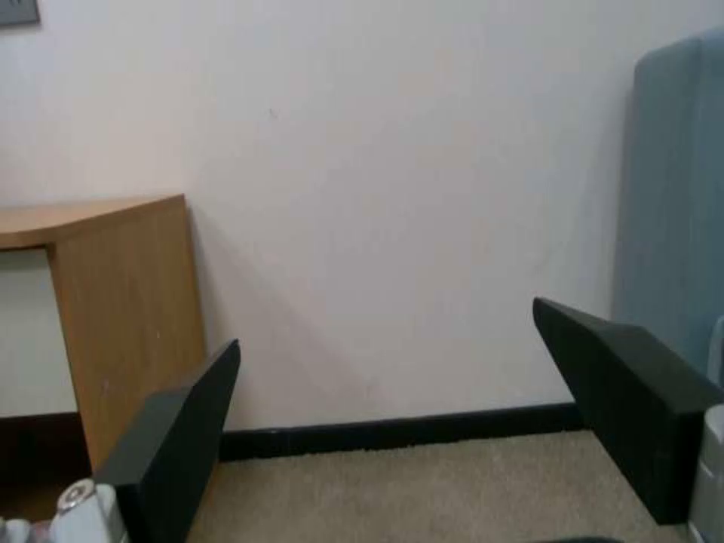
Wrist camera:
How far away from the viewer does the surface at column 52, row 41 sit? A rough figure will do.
639 mm.
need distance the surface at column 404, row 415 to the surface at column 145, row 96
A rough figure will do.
approx 687 mm
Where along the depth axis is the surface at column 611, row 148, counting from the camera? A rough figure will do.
Approximately 688 mm.
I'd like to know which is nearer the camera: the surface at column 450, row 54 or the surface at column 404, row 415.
The surface at column 450, row 54 is closer.
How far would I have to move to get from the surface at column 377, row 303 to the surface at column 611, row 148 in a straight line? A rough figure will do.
Close to 496 mm.
